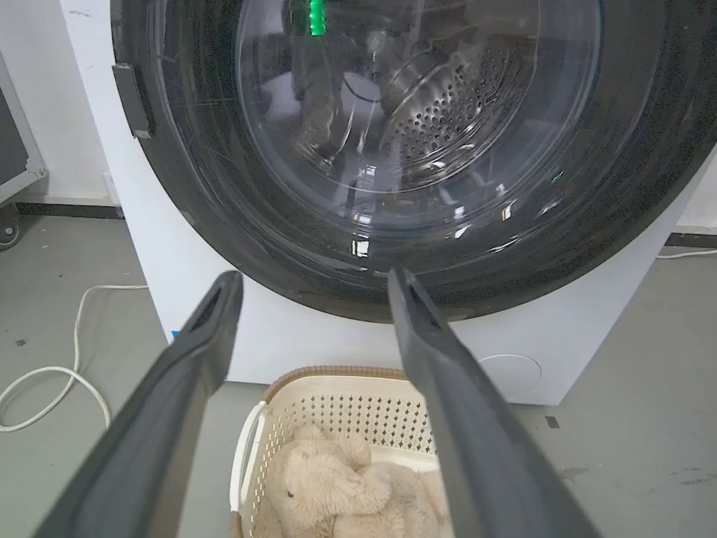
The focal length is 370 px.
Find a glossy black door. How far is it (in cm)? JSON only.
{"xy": [208, 187], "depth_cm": 35.5}
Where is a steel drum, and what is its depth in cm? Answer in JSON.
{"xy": [447, 105], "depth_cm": 36.3}
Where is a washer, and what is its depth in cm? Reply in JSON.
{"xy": [298, 344], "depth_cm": 52.1}
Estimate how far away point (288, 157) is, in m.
0.39
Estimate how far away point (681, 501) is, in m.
0.47
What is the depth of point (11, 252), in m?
0.98
